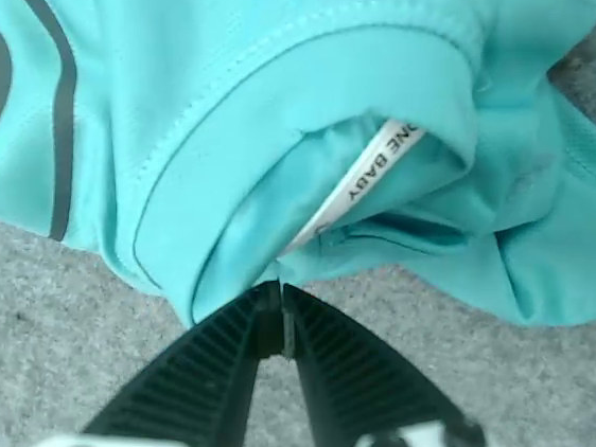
Prompt: what's the real distance pixel (506, 426) to pixel (408, 17)
A rough figure will do. Reply in plain English.
Response: Roughly 6 inches.

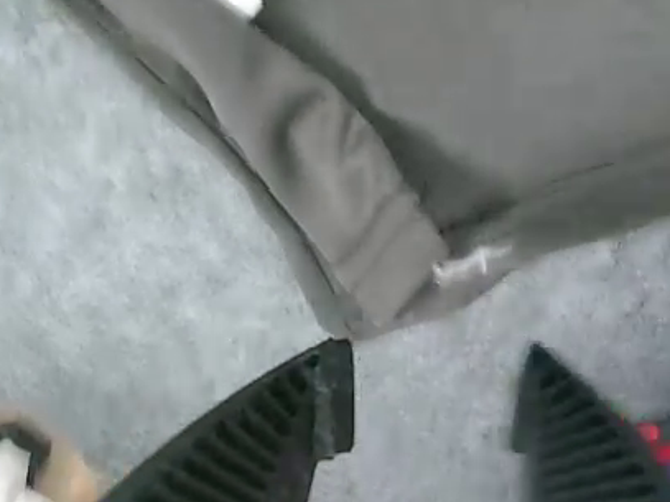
Prompt: what's the real distance pixel (249, 219) to pixel (654, 78)
A rough figure will do. Reply in plain English.
Response: Roughly 5 inches.

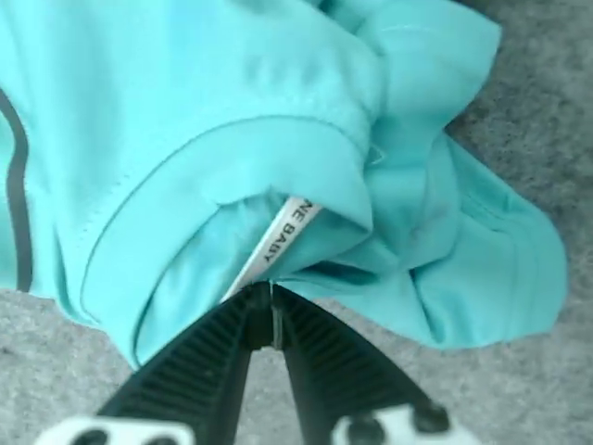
Prompt: what's the real distance pixel (512, 319) to pixel (233, 112)
A rough figure will do. Reply in plain English.
Response: Roughly 5 inches.

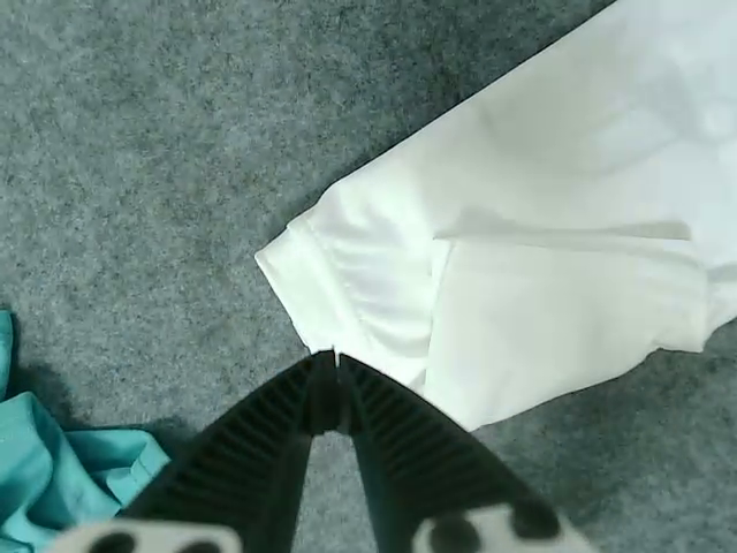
Prompt: what's the real distance pixel (78, 228) to pixel (591, 347)
A rough figure will do. Reply in plain English.
Response: Roughly 9 inches.

